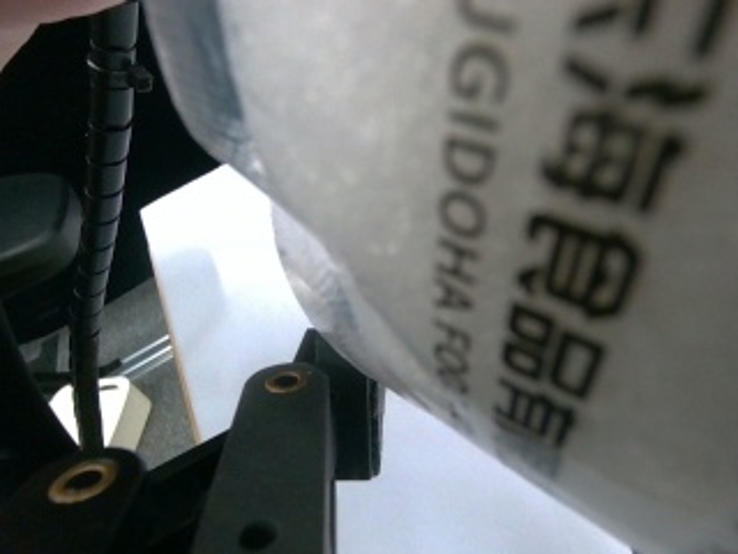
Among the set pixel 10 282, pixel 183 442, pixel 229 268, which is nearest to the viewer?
pixel 10 282

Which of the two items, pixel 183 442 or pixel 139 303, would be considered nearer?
pixel 183 442

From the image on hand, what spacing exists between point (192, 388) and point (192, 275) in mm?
90

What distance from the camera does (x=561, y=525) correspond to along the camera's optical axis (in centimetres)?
16.8

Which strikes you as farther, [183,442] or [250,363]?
[183,442]

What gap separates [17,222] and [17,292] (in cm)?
3.5

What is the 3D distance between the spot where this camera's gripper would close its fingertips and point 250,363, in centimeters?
18.1

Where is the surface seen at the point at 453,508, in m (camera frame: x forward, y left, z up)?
(0.185, -0.032, -0.087)

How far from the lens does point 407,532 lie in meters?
0.186

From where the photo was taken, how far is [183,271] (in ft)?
1.120

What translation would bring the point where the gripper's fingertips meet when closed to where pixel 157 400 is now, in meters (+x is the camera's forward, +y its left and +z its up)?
(1.106, 0.508, -0.282)

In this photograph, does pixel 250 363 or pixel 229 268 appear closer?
pixel 250 363

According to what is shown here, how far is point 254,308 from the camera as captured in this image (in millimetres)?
294

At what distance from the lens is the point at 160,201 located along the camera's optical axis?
0.408 metres

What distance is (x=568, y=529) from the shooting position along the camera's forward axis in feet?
0.547

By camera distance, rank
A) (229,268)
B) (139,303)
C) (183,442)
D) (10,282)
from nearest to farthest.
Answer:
(10,282) → (229,268) → (183,442) → (139,303)

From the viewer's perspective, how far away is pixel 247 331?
285 mm

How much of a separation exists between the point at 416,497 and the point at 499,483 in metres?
0.032

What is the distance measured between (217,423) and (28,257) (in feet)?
0.380

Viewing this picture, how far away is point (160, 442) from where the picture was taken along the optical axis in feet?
3.750

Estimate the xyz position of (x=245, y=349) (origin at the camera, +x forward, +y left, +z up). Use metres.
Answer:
(0.277, 0.066, -0.039)

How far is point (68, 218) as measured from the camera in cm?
26.6

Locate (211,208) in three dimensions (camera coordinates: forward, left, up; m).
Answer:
(0.377, 0.114, 0.050)

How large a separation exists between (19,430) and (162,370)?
39.25 inches

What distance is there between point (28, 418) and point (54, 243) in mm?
145
